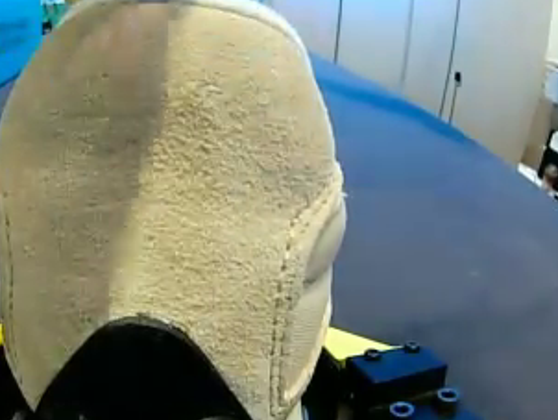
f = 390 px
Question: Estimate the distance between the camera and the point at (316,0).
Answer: 1986 mm.

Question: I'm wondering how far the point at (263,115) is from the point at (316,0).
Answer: 2245 mm.

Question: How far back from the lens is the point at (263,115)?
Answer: 67 mm.

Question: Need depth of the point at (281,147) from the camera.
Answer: 70 mm.

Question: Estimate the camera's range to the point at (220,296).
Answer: 68 mm.

